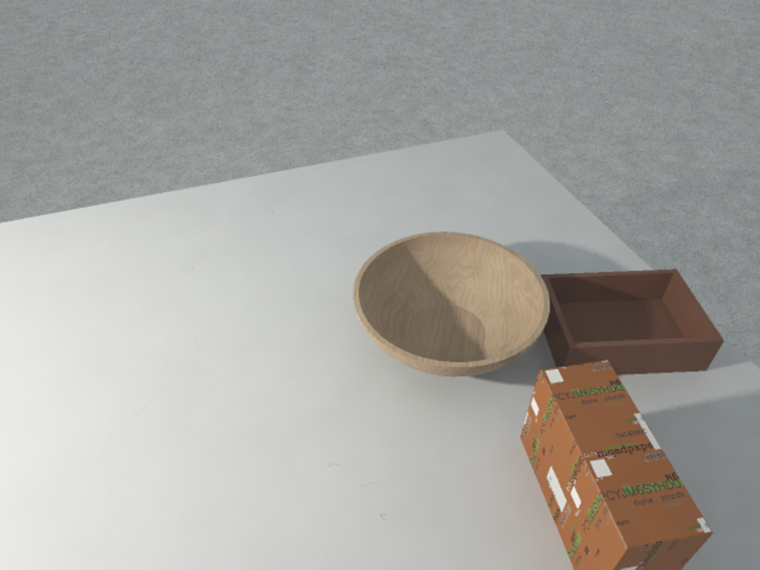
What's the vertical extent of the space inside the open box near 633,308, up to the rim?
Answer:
0.031m
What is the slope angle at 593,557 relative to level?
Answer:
90 deg
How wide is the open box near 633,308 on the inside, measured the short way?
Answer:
0.073m
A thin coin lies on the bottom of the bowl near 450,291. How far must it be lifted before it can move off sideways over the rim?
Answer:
0.047m
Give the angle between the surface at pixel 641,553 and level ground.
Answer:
90 deg
